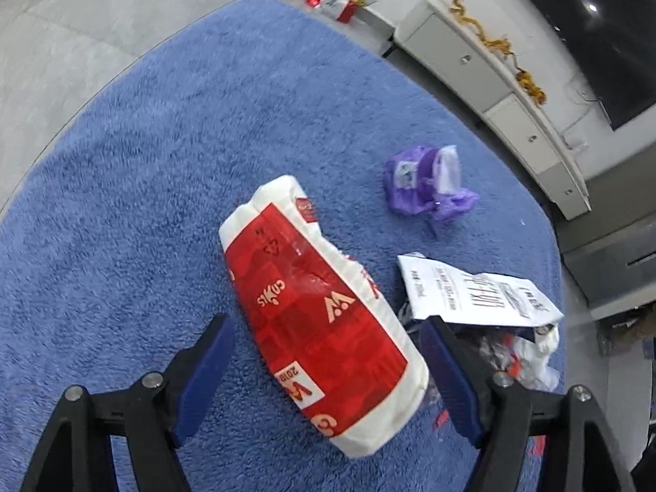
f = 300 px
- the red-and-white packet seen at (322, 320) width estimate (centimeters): 6.2
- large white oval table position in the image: not visible
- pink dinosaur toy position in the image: pink dinosaur toy not found
